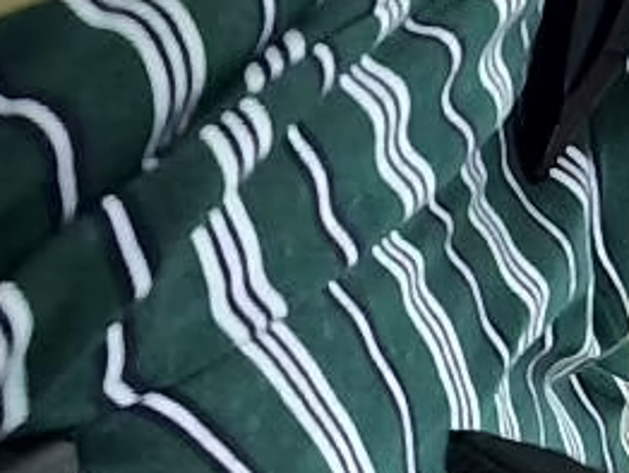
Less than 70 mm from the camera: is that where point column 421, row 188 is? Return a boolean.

False

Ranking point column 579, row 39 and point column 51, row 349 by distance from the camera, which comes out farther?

point column 579, row 39

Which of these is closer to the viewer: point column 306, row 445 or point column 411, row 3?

point column 306, row 445

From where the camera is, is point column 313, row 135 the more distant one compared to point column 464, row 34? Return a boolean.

False

